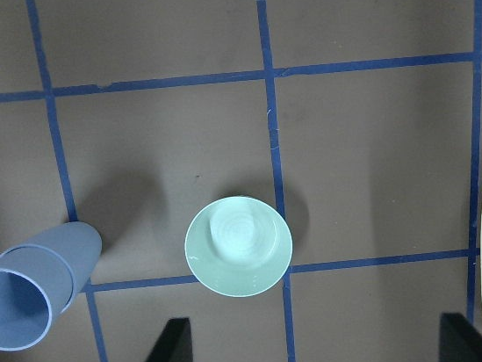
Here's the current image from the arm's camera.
In a straight line, how far is the mint-green bowl located at column 239, row 242 from the fingertips? A rough figure will do. -> Approximately 13 inches
